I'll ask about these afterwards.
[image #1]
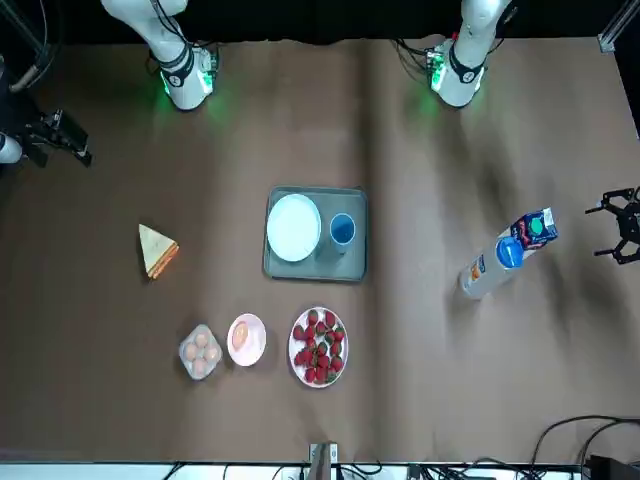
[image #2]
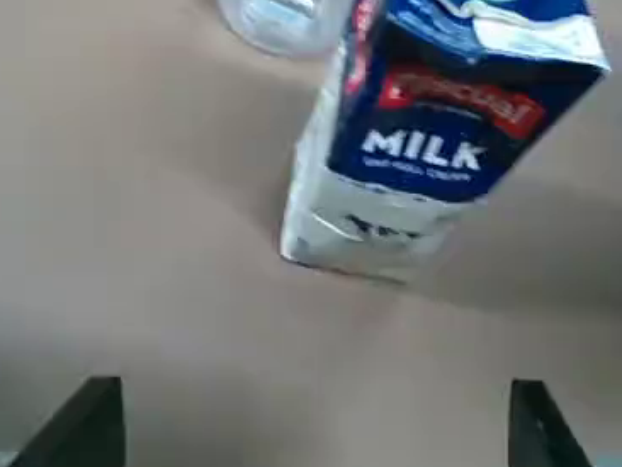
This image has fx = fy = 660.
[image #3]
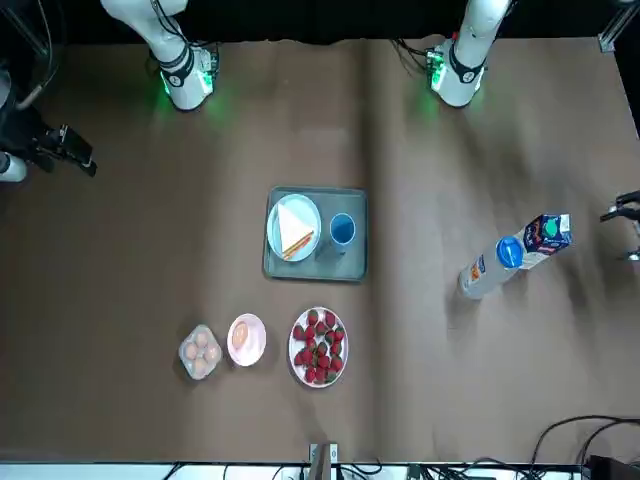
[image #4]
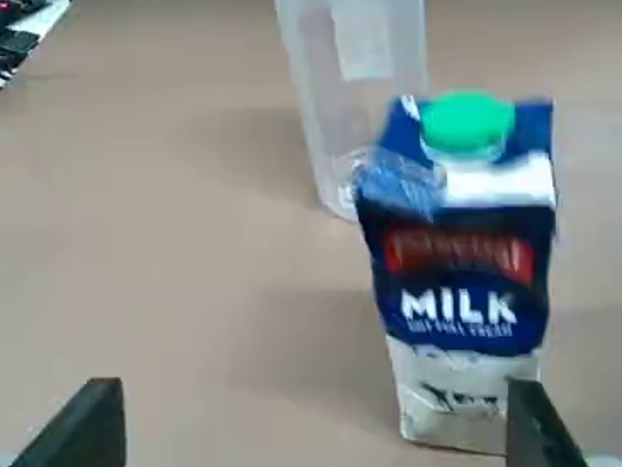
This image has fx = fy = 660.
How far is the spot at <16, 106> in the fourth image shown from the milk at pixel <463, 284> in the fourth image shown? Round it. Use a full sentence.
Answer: As the crow flies, the spot at <16, 106> in the fourth image shown to the milk at pixel <463, 284> in the fourth image shown is 0.56 meters.
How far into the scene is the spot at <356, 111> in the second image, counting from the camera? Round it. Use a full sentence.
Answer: The photo places the spot at <356, 111> in the second image at a depth of 0.22 meters.
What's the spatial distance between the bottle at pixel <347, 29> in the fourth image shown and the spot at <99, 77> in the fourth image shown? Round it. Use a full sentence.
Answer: The straight-line distance between the bottle at pixel <347, 29> in the fourth image shown and the spot at <99, 77> in the fourth image shown is 0.39 meters.
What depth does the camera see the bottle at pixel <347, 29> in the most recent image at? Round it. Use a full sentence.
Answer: Relative to the camera, the bottle at pixel <347, 29> in the most recent image sits at a depth of 0.37 meters.
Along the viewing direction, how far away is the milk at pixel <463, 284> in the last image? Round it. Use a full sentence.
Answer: The milk at pixel <463, 284> in the last image has a depth from the camera of 0.26 meters.
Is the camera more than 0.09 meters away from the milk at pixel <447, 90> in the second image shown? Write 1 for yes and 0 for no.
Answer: 1
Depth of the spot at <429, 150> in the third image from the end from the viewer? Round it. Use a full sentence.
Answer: Measured from the camera, the spot at <429, 150> in the third image from the end is 0.24 meters away.
